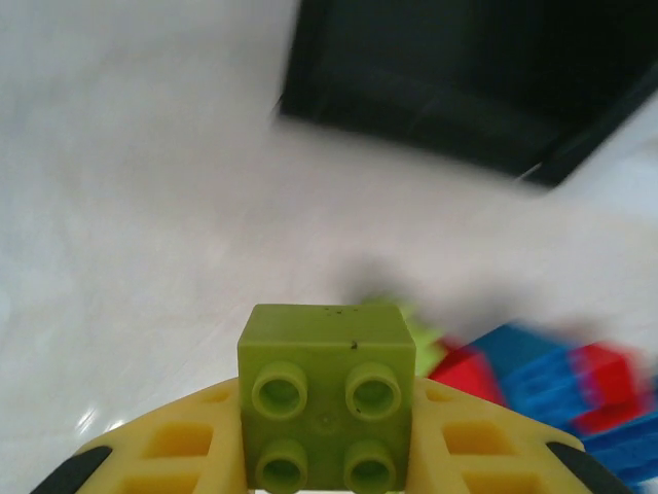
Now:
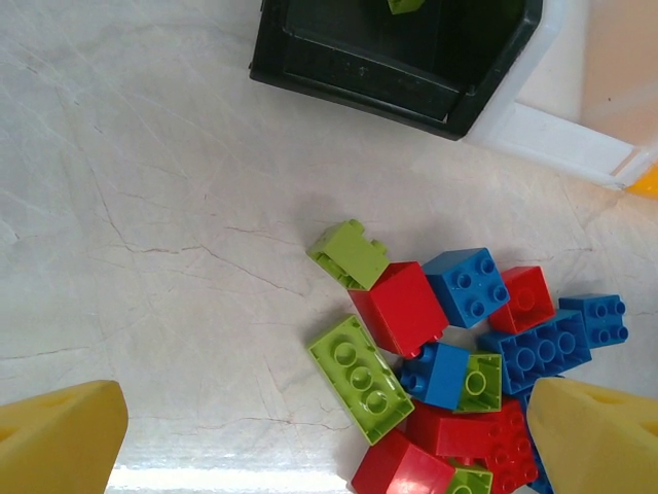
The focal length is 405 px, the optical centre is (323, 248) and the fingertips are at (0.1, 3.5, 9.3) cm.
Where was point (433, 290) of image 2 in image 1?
[500, 384]
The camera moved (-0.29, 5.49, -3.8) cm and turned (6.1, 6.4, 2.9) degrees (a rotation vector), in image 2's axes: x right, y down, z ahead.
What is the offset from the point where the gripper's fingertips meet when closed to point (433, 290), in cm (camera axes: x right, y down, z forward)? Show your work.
Same point in image 1: (500, 384)
Lens distortion: small
With the camera's turn undone = (500, 384) rotated by (-6.1, -6.4, -2.9) degrees = (462, 419)
Shift in y = 419 - 290 = 129 px
Pixels from centre = 419 - 248 = 171 px
Depth = (focal length · move down - pixels from centre · move ahead) / shift = (405 · 5.49 - 171 · (-3.8)) / 129 = (2223.45 - (-649.8)) / 129 = 2873.25 / 129 = 22.3 cm
Right of the camera = (x - centre x) · depth / focal length = (433 - 323) · 22.3 / 405 = 6.1 cm
Down from the camera = (y - centre y) · depth / focal length = (290 - 248) · 22.3 / 405 = 2.3 cm
Offset = (right, down, depth) - fingertips = (6.1, 2.3, 22.3) - (0.1, 3.5, 9.3) = (6.0, -1.2, 13.0) cm
Would the fingertips close on that exact spot? no
